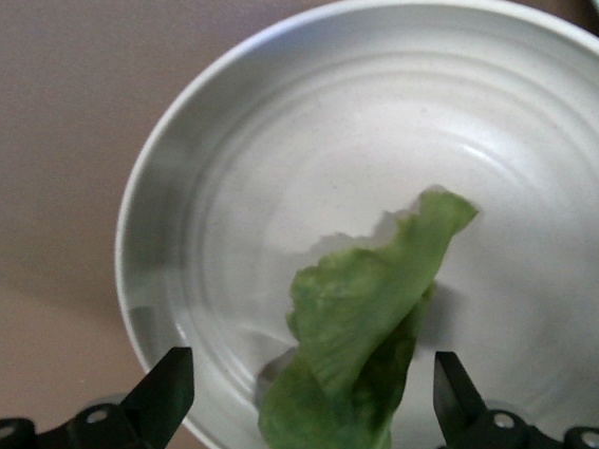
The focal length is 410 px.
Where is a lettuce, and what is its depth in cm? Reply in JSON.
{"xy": [329, 407], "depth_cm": 13.5}
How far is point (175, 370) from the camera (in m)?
0.137
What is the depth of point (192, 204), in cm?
14.5
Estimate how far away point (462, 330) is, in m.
0.158
